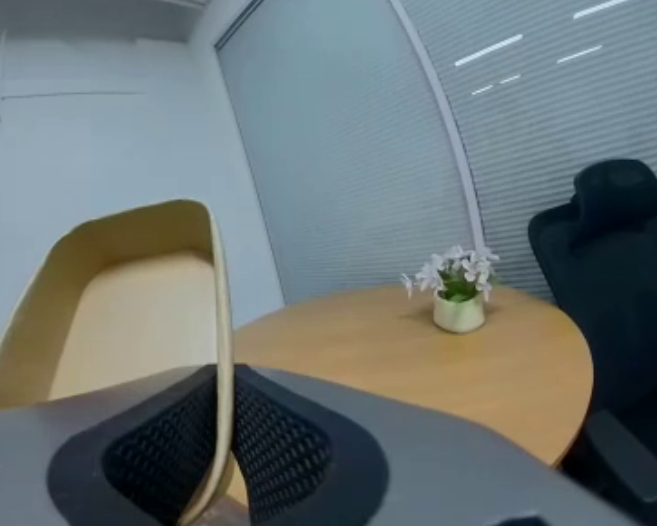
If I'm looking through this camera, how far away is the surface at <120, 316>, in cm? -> roughly 13.0 cm
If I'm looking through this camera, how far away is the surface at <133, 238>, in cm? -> roughly 14.0 cm
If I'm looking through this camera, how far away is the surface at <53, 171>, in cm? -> roughly 79.0 cm
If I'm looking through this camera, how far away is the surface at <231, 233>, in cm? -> roughly 155.0 cm
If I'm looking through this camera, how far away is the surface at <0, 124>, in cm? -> roughly 55.8 cm
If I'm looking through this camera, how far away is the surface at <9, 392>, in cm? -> roughly 7.4 cm
